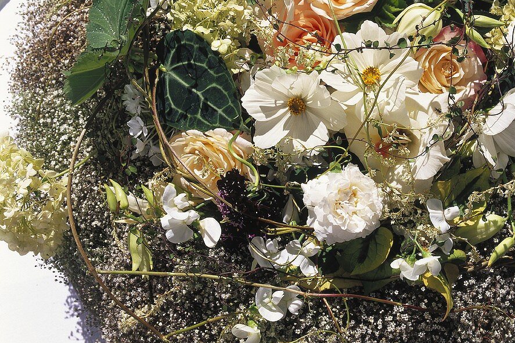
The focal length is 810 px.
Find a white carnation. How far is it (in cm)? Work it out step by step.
Pixel: (343, 205)
Edge pixels: (308, 209), (382, 200)
Size in the image = √((382 − 308)² + (209 − 200)²) = 75 px
Physical size ≈ 5.6 cm
Depth = focal length × physical size ÷ size in the image = 810 × 5.6 ÷ 75 = 60.5 cm
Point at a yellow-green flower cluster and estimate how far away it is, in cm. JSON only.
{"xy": [214, 14], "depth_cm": 67.4}
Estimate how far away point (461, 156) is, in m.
0.675
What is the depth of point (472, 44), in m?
0.665
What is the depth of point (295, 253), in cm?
65.8
